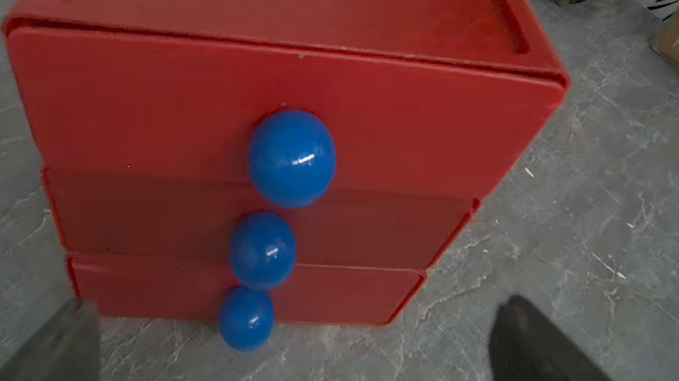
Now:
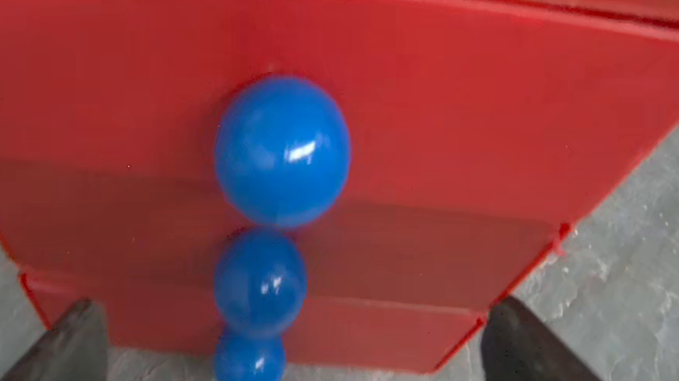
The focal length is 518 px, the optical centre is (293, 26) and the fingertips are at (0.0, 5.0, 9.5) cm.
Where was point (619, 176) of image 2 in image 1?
[505, 169]
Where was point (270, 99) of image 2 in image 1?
[283, 125]
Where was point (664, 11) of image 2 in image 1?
[520, 65]
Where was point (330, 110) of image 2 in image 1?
[322, 131]
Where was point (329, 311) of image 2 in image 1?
[306, 273]
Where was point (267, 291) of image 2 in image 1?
[270, 256]
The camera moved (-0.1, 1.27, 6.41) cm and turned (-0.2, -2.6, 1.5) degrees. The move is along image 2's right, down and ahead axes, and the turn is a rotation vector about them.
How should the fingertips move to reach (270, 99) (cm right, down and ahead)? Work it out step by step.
Same point in image 1: (283, 125)
Lens distortion: small, but non-square pixels can throw off triangulation
Depth ≈ 10.9 cm
Right of the camera = (x - centre x) × depth / focal length = (270 - 293) × 10.9 / 518 = -0.5 cm
Down from the camera = (y - centre y) × depth / focal length = (99 - 26) × 10.9 / 518 = 1.5 cm
From the fingertips = (right, down, depth) - fingertips = (-0.5, 1.5, 10.9) - (0.0, 5.0, 9.5) = (-0.5, -3.5, 1.4) cm
Would the fingertips close on that exact spot? no
